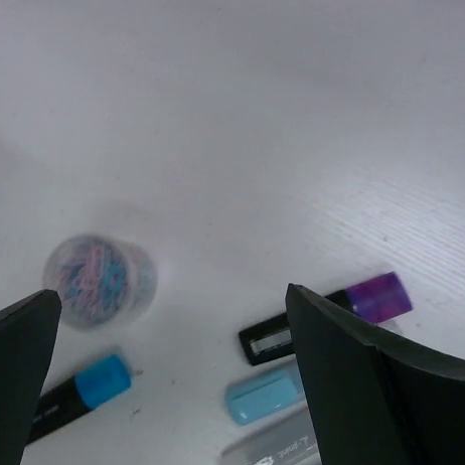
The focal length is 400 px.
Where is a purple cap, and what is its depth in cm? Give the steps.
Position in the image: (379, 299)
Endpoints: (371, 279), (386, 319)
Span in pixels = √((386 - 371)² + (319 - 279)²) = 43 px
Actual span ≈ 2.5 cm
Depth = focal length · actual span / span in pixels = 400 · 2.5 / 43 = 23.3 cm
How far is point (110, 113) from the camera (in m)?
0.302
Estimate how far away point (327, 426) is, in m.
0.109
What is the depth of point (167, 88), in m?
0.294
